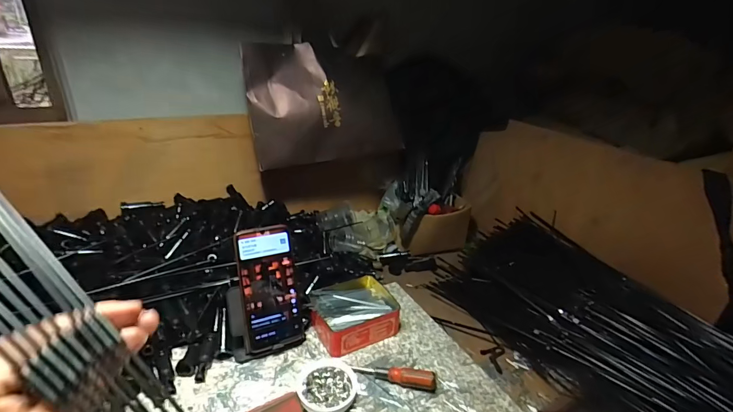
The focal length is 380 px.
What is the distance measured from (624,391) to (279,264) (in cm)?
50.0

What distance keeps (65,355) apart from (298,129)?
54.2 centimetres

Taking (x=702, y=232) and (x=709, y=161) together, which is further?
(x=709, y=161)

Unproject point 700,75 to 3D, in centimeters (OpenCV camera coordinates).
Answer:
(57.1, -22.3, 64.3)

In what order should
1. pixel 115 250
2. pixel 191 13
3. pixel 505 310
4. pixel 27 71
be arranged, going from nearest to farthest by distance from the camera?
pixel 115 250 → pixel 505 310 → pixel 27 71 → pixel 191 13

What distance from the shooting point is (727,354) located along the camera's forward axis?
0.474m

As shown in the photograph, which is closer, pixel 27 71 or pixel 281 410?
pixel 281 410

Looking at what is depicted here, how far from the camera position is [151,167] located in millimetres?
663

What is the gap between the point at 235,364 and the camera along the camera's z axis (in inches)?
20.67

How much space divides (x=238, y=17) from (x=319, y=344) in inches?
34.88

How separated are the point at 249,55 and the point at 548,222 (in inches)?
25.72

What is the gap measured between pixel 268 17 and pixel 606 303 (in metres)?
1.015

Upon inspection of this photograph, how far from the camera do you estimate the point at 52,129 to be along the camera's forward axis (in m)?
0.586

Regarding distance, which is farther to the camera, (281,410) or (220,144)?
(220,144)

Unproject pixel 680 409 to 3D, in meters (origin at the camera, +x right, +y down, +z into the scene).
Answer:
(0.390, 0.253, 0.468)

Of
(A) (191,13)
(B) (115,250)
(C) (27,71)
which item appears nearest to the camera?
(B) (115,250)

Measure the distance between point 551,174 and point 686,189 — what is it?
0.240 m

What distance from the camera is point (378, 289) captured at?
25.27 inches

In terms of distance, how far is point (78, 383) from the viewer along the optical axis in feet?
0.577

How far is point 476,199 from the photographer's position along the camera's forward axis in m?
0.945

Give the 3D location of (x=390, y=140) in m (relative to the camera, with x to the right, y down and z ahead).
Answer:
(0.047, -0.132, 0.752)

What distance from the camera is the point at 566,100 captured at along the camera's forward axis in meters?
1.047

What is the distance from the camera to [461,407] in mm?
483
